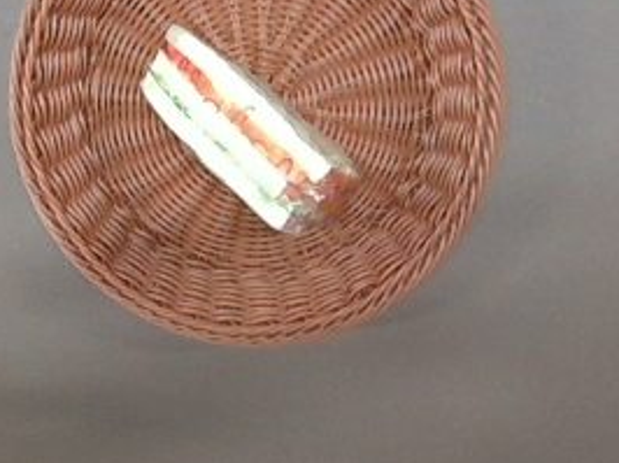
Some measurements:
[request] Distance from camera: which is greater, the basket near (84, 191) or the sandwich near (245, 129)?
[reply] basket
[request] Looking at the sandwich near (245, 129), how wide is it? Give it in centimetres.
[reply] 5.4
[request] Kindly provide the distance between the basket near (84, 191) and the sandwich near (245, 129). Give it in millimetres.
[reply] 135
